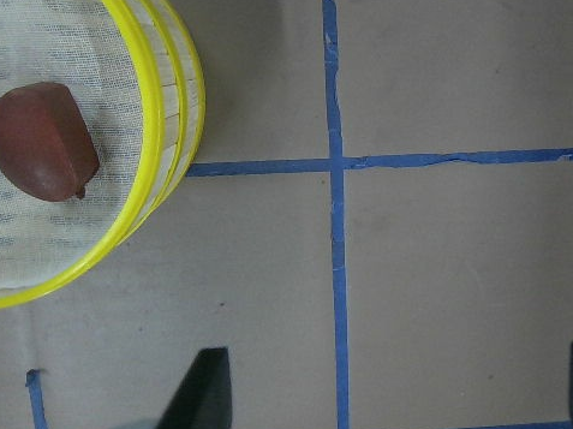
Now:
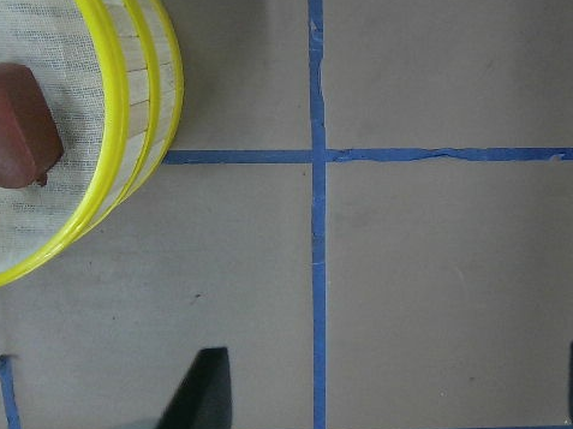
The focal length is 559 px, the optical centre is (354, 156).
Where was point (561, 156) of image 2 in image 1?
[569, 157]
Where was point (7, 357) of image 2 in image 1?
[36, 372]
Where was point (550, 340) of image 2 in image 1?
[565, 336]
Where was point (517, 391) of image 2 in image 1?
[534, 387]
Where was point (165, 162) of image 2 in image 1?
[188, 175]
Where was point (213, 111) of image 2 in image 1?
[234, 124]
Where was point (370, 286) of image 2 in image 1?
[389, 289]
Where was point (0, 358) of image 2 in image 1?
[29, 373]
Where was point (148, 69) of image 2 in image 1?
[177, 84]
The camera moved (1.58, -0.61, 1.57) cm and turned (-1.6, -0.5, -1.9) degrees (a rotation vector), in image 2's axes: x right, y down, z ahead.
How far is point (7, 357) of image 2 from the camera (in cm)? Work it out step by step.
In image 1: (36, 372)
Lens distortion: small
Without the rotation = (36, 372) rotated by (1.6, 0.5, 1.9) degrees = (39, 343)
Shift in x = 39 - 7 = 32 px
Pixels from centre = 39 - 354 = -315 px
Depth = (focal length × move right - pixels from centre × move ahead) / shift = (559 × 1.58 - (-315) × 1.57) / 32 = (883.22 - (-494.55)) / 32 = 1377.77 / 32 = 43.1 cm
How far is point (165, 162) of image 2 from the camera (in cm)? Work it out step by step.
In image 1: (188, 175)
Lens distortion: small
Without the rotation = (188, 175) rotated by (1.6, 0.5, 1.9) degrees = (193, 154)
Shift in x = 193 - 165 = 28 px
Pixels from centre = 193 - 354 = -161 px
Depth = (focal length × move right - pixels from centre × move ahead) / shift = (559 × 1.58 - (-161) × 1.57) / 28 = (883.22 - (-252.77)) / 28 = 1135.99 / 28 = 40.6 cm
